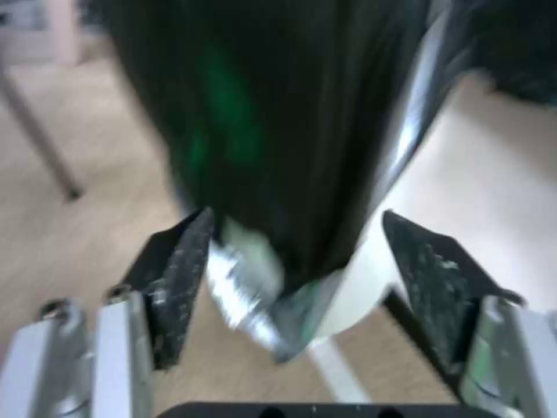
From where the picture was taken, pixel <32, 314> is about 0.531 m away.
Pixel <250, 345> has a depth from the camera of 0.540 m.
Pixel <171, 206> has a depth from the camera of 0.791 m.
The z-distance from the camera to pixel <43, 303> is 0.550 m.
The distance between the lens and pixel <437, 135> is 0.495 m.
